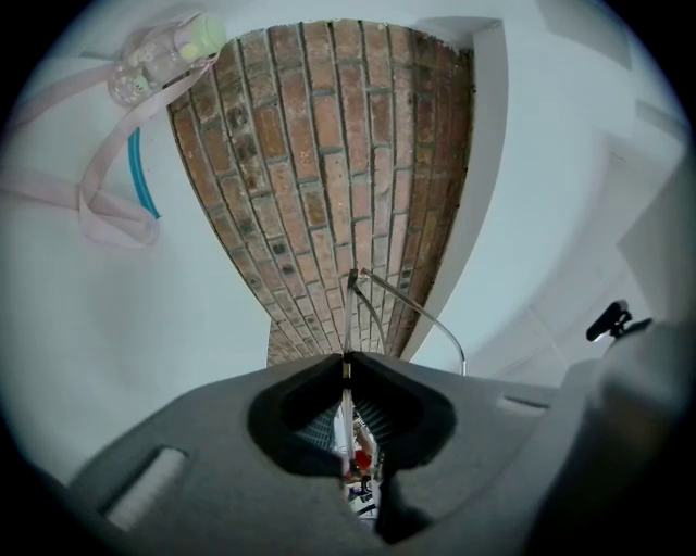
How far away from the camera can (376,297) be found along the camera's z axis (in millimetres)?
690

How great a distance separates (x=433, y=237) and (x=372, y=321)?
20.22 inches

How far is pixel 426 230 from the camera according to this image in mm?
506

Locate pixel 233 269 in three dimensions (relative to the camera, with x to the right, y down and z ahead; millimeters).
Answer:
(-331, -20, 418)

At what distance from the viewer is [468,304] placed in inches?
23.94

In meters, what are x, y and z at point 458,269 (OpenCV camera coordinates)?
(0.357, -0.022, 0.472)

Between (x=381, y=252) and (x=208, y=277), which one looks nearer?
(x=208, y=277)

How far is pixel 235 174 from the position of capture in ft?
0.93

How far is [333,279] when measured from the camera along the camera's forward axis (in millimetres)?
560

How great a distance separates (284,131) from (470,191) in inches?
18.37

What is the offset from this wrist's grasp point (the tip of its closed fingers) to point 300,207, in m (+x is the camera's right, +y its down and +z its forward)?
(-0.122, -0.222, 0.264)

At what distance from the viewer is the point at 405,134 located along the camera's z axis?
0.988 ft

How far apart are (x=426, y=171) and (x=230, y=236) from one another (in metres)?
0.55

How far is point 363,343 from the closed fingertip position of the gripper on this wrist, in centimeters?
97.2

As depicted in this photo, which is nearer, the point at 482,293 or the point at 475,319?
the point at 482,293

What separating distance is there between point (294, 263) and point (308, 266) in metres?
0.04

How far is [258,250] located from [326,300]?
1.025 feet

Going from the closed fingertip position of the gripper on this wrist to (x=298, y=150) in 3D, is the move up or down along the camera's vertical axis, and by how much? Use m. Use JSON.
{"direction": "up", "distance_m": 0.320}

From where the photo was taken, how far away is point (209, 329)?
0.29 metres

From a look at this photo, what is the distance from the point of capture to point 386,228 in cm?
47.0

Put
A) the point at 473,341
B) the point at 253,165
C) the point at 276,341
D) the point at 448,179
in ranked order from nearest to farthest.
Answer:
1. the point at 253,165
2. the point at 448,179
3. the point at 276,341
4. the point at 473,341

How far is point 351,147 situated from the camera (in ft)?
1.00

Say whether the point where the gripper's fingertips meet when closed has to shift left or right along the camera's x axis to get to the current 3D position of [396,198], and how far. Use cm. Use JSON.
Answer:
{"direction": "right", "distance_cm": 12.4}

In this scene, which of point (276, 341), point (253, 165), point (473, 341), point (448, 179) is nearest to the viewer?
point (253, 165)

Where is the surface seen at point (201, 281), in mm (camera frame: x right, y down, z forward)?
(-322, 11, 292)

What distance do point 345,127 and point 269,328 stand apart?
671mm

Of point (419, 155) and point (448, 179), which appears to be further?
point (448, 179)
